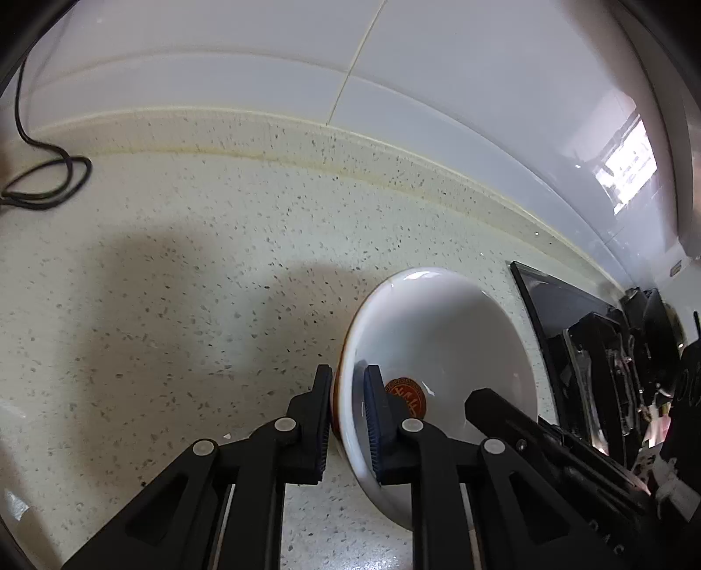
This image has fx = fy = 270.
From where this photo was taken, how far away is the spot at column 322, row 393? Roughly is fine.
Approx. 9 cm
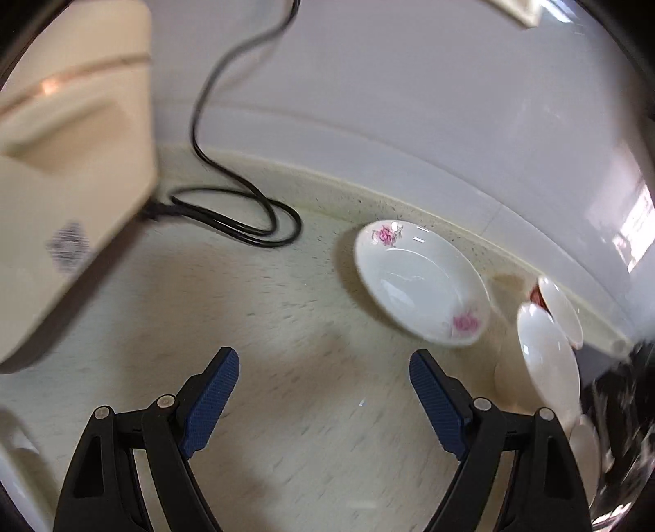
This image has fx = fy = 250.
From where this photo was taken, how far away is the spot at column 334, row 204? Roughly is fine.
Approx. 22 cm
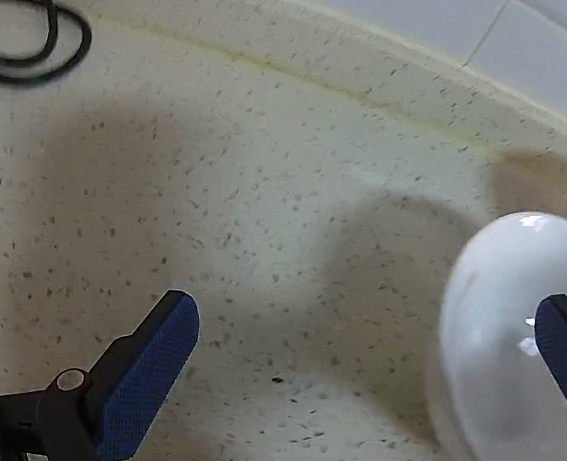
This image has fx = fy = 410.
From where this photo was taken, how far away is the spot at column 146, row 170? Roughly is fine.
Approx. 17 cm
